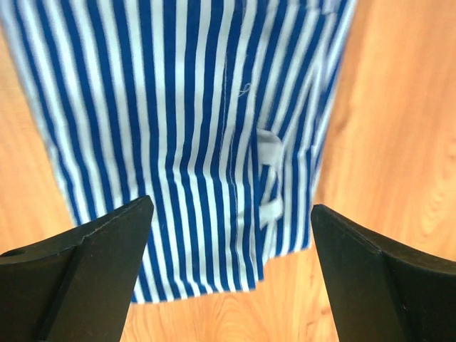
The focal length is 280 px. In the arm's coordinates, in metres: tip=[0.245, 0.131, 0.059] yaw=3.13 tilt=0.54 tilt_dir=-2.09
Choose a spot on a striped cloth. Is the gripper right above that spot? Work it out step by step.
Striped cloth: pixel (192, 103)
Going straight down, the gripper lands at: (216, 180)
Error right in the image ~ -0.014 m
Error up in the image ~ 0.049 m
Image right, in the arm's axes = (cos(yaw), sin(yaw)) = (cos(3.13), sin(3.13)) = (-1.000, 0.012)
Image up, in the arm's axes = (-sin(yaw), cos(yaw)) = (-0.012, -1.000)
Move = error right * image right + error up * image up = -0.014 * (-1.000, 0.012) + 0.049 * (-0.012, -1.000) = (0.013, -0.049) m
Target = tip + move = (0.245, 0.131) + (0.013, -0.049) = (0.258, 0.082) m
Distance to move = sqrt(0.013**2 + (-0.049)**2) = 0.051 m
Lined up (within 0.02 m)? 0.051 >= 0.02, so no
